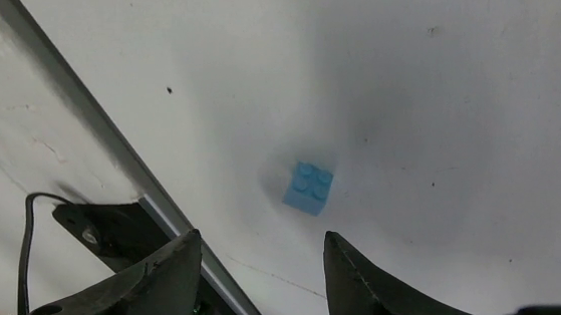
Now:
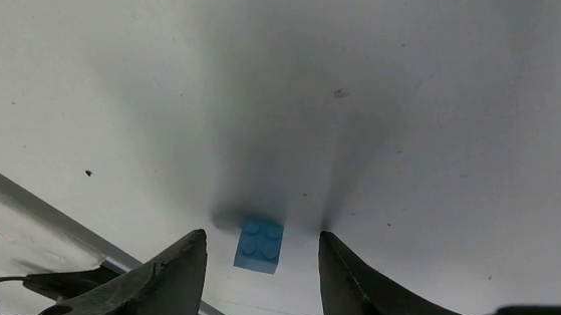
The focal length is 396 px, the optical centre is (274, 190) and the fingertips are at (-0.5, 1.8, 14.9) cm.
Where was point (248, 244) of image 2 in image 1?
[301, 182]
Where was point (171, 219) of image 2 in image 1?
[227, 154]
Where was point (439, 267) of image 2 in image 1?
[467, 242]
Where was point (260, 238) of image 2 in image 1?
[312, 180]
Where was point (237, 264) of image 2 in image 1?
[286, 200]
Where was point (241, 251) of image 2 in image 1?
[293, 187]
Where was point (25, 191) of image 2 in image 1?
[97, 105]
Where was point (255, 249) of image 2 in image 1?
[307, 187]
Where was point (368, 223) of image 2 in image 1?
[415, 180]
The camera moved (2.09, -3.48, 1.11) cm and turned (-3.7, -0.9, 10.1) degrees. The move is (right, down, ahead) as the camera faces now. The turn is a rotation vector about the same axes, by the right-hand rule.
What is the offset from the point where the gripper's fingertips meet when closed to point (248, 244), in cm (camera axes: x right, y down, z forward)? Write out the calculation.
Same point in image 1: (301, 182)
Lens distortion: small
With the camera's turn undone = (301, 182) rotated by (3.7, 0.9, -10.1) degrees = (303, 151)
Shift in y = 151 - 244 = -93 px
Pixels from centre = 151 - 190 = -39 px
Depth = (focal length * move down - pixels from centre * move ahead) / shift = (396 * (-3.48) - (-39) * 1.11) / (-93) = (-1378.08 - (-43.29)) / (-93) = -1334.79 / (-93) = 14.4 cm
Right of the camera = (x - centre x) * depth / focal length = (248 - 274) * 14.4 / 396 = -0.9 cm
Down from the camera = (y - centre y) * depth / focal length = (244 - 190) * 14.4 / 396 = 2.0 cm
Offset = (right, down, depth) - fingertips = (-0.9, 2.0, 14.4) - (-0.5, 1.8, 14.9) = (-0.4, 0.2, -0.5) cm
Between the fingers? yes
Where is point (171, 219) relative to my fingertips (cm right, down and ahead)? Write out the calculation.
Same point in image 1: (227, 154)
Lens distortion: small
With the camera's turn undone = (227, 154) rotated by (3.7, 0.9, -10.1) degrees = (225, 137)
Shift in y = 137 - 219 = -82 px
Pixels from centre = 137 - 190 = -53 px
Depth = (focal length * move down - pixels from centre * move ahead) / shift = (396 * (-3.48) - (-53) * 1.11) / (-82) = (-1378.08 - (-58.83)) / (-82) = -1319.25 / (-82) = 16.1 cm
Right of the camera = (x - centre x) * depth / focal length = (171 - 274) * 16.1 / 396 = -4.2 cm
Down from the camera = (y - centre y) * depth / focal length = (219 - 190) * 16.1 / 396 = 1.2 cm
Offset = (right, down, depth) - fingertips = (-4.2, 1.2, 16.1) - (-0.5, 1.8, 14.9) = (-3.7, -0.6, 1.2) cm
Between the fingers? maybe
